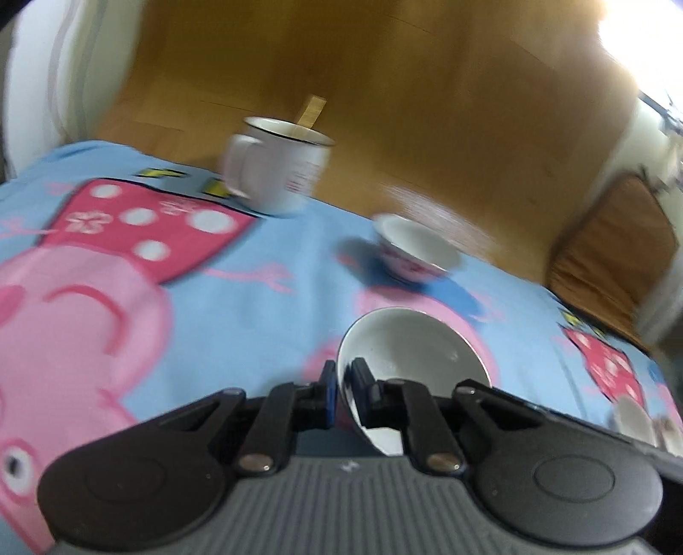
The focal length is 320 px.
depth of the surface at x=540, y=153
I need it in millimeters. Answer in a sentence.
The surface at x=540, y=153 appears at a camera distance of 388 mm.
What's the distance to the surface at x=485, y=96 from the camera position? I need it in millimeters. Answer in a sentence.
The surface at x=485, y=96 appears at a camera distance of 346 mm.
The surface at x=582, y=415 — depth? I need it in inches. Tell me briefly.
The depth of the surface at x=582, y=415 is 9.6 in.
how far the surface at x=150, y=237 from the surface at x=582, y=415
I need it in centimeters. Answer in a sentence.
The actual distance between the surface at x=150, y=237 and the surface at x=582, y=415 is close to 43.8 cm.
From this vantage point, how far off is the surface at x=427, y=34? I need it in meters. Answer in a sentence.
Seen from the camera, the surface at x=427, y=34 lies at a depth of 0.297 m.
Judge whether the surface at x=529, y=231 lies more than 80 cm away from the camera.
nope
